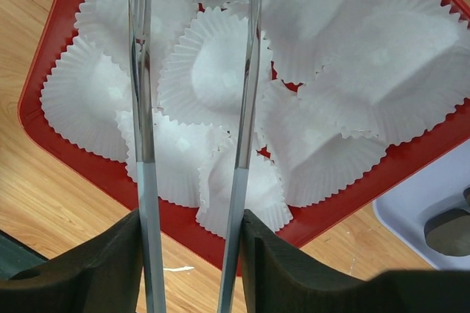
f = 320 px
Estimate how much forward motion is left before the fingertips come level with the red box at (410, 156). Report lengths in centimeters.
2.9 centimeters

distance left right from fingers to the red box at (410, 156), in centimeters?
Right 11.0 centimeters

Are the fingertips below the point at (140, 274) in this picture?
No

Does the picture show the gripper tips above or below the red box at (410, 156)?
Below

